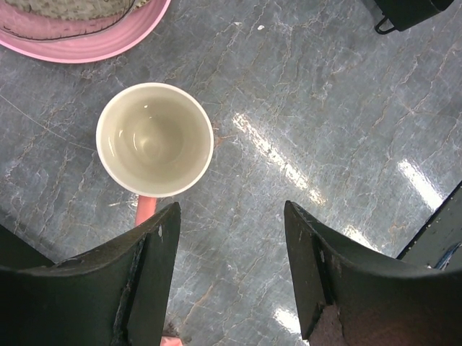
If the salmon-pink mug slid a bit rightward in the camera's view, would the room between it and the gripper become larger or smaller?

smaller

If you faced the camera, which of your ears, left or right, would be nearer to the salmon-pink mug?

right

